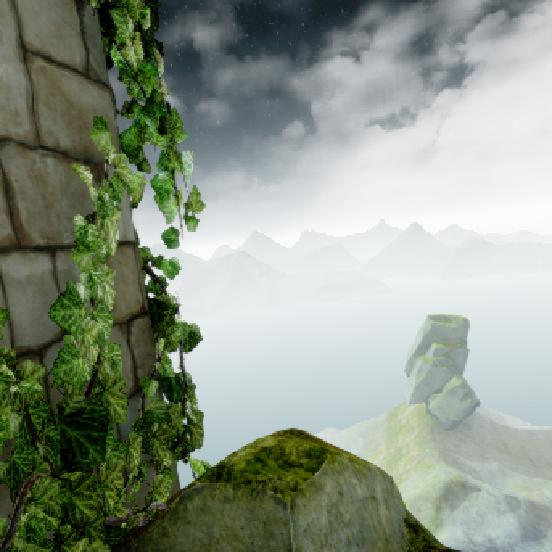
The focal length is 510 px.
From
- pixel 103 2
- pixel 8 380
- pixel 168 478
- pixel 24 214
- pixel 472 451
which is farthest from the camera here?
pixel 472 451

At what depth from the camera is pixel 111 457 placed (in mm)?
2043

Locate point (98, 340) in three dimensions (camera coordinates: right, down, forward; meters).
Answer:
(-0.67, 0.25, 1.86)

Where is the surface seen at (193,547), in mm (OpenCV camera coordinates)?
(-275, 903, 1582)

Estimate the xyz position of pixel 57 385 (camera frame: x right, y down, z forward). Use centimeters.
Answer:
(-77, 39, 171)

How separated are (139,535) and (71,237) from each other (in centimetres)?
119

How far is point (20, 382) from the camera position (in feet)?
5.01

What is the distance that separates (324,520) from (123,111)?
83.5 inches

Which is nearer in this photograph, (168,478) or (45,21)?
(45,21)

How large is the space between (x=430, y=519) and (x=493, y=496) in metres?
8.36

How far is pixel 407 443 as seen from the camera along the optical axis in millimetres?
79131

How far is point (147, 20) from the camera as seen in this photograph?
2.33 meters

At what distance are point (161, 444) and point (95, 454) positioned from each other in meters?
0.58

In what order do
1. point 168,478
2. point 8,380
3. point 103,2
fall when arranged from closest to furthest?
point 8,380, point 168,478, point 103,2

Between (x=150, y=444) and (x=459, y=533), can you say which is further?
(x=459, y=533)

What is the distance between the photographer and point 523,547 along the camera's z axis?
2318 inches

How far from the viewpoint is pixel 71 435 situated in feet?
5.37

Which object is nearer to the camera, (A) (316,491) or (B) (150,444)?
(A) (316,491)

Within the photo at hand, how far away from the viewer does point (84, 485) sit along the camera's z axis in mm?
1653

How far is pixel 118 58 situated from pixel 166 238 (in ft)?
2.99

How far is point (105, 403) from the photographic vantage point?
184cm

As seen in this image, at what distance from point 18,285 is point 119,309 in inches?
24.5

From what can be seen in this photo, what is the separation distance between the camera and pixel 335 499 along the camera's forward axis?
5.40 feet
